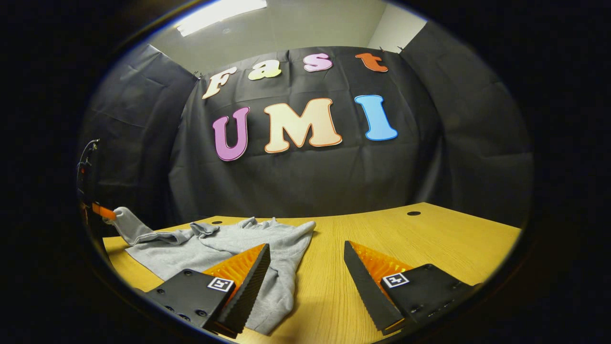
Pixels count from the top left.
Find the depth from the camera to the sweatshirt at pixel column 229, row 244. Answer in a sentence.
Along the camera's viewing axis, the sweatshirt at pixel column 229, row 244 is 33.3 cm out.

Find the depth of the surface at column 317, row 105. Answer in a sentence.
Along the camera's viewing axis, the surface at column 317, row 105 is 70.8 cm out.

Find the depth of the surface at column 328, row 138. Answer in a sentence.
Along the camera's viewing axis, the surface at column 328, row 138 is 68.7 cm out.

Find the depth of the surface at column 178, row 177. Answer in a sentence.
Along the camera's viewing axis, the surface at column 178, row 177 is 81.5 cm out.

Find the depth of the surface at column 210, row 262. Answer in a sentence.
Along the camera's viewing axis, the surface at column 210, row 262 is 22.4 cm out.

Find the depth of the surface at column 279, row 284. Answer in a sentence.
Along the camera's viewing axis, the surface at column 279, row 284 is 17.8 cm out.

